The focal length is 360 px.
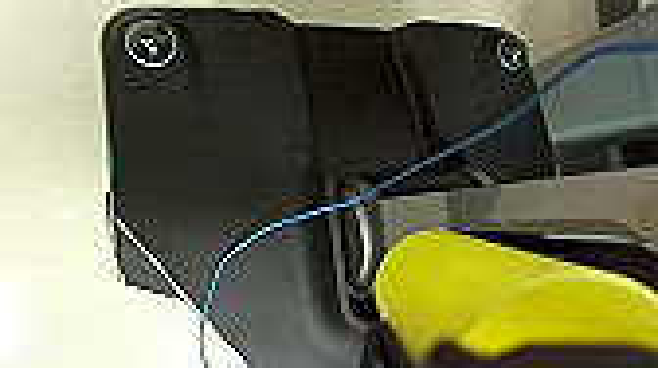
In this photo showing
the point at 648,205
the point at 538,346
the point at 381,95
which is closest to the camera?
the point at 538,346

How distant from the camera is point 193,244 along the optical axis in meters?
0.375

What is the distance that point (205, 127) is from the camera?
0.406 metres

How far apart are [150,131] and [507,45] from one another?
54.9 cm

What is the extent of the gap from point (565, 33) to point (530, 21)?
150mm

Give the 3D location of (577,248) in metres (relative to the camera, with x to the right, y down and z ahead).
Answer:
(0.158, 0.041, 0.225)

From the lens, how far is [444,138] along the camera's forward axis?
1.685 ft

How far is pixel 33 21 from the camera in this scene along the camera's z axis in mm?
604

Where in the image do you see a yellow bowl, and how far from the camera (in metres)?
(499, 303), 0.132 metres

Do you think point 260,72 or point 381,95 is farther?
point 381,95

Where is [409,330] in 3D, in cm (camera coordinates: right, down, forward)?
(3.6, 6.6, 15.9)

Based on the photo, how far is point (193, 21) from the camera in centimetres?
42.4

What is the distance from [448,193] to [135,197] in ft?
1.019

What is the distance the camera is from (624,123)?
0.676 meters

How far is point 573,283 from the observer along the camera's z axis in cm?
13.6

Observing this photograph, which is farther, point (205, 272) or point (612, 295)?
point (205, 272)

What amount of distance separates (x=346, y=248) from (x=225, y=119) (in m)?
0.204

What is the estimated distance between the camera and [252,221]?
0.394m
